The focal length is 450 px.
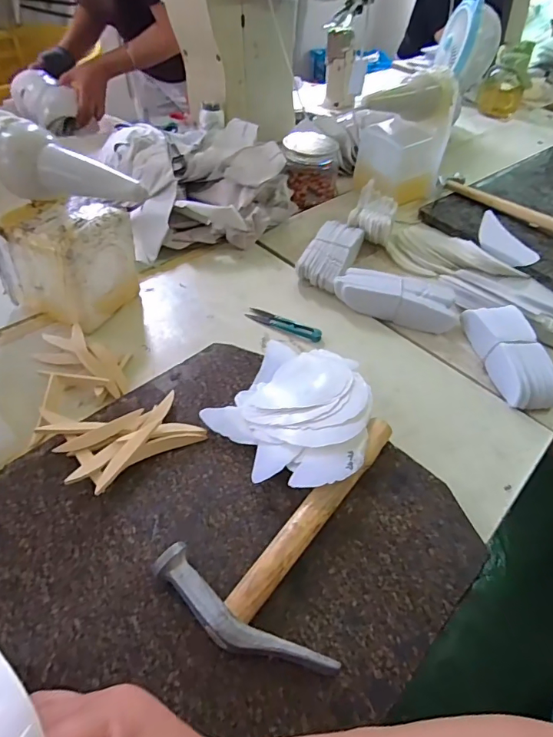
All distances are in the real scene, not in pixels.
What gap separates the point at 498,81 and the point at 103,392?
1388mm

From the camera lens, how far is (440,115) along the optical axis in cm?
74.0

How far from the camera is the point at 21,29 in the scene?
154.8 cm

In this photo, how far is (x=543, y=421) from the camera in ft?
1.676

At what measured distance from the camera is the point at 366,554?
0.368m

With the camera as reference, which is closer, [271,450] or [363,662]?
[363,662]

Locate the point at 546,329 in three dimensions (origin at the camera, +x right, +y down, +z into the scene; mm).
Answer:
(360, -52, 595)

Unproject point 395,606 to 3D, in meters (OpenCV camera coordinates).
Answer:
(0.091, 0.182, 0.341)

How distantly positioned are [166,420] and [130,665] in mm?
200

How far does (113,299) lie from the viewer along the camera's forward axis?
535 millimetres

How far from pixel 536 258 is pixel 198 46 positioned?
69.1 cm

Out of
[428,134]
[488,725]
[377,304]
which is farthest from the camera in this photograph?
[428,134]

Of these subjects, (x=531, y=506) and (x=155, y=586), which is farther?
(x=531, y=506)

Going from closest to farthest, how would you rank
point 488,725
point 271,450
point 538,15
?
point 488,725 < point 271,450 < point 538,15

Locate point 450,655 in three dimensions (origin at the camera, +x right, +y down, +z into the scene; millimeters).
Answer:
(379, 626, 973)

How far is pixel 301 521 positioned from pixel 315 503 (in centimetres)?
2.0

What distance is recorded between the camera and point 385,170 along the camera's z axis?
76.4 centimetres

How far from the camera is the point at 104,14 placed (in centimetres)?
106.4

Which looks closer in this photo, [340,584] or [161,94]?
[340,584]

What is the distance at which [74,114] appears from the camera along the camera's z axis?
105.0 centimetres

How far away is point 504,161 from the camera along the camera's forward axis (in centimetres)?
100.8

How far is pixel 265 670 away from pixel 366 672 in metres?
0.071

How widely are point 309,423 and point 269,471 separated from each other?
58mm
